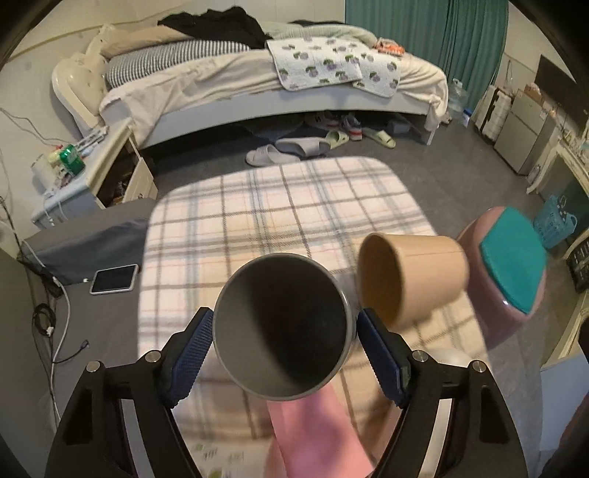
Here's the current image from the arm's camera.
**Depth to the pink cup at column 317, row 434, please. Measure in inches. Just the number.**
4.6

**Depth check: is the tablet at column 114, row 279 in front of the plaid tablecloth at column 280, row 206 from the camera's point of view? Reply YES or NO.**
NO

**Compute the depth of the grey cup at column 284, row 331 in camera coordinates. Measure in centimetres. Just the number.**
14.8

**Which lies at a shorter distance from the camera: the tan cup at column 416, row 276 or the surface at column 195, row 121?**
tan cup at column 416, row 276

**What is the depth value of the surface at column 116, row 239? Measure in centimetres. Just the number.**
41.0

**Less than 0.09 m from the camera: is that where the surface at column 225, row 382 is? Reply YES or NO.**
NO

